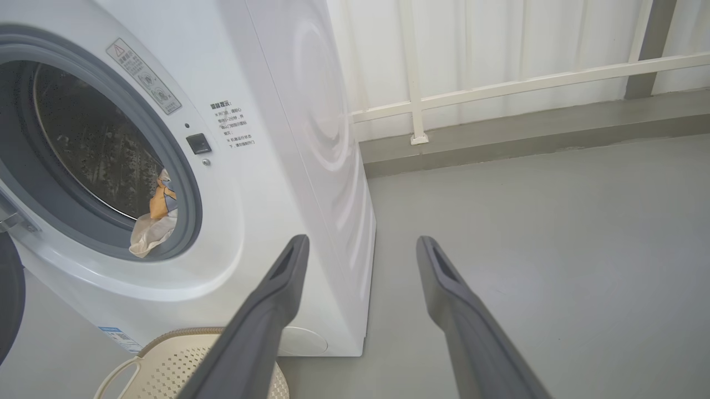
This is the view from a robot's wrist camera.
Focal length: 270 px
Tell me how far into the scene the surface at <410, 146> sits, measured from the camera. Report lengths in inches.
approx. 45.3 inches
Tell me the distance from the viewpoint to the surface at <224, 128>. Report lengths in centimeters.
approx. 26.6 centimeters
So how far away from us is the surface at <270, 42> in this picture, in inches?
approx. 10.8 inches
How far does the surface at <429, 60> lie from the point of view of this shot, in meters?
approx. 1.021 meters
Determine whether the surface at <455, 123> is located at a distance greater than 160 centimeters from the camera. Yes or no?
no
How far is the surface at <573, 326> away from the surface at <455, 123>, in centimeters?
approx. 96.4 centimeters
